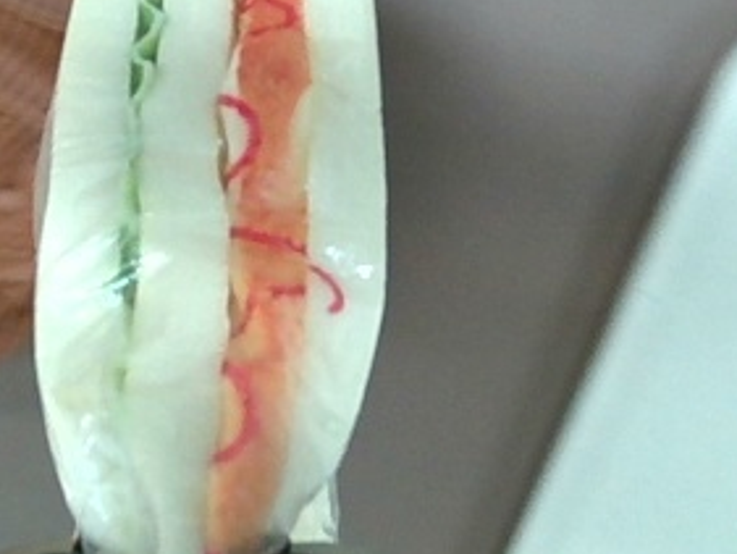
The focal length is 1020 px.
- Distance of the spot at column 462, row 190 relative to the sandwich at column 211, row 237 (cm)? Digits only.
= 18.9
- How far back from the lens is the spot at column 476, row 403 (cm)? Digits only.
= 35.0
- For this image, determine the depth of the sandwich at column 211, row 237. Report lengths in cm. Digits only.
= 14.1
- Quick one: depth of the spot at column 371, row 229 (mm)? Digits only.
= 146
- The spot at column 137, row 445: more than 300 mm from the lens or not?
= no
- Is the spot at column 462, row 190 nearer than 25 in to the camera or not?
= yes
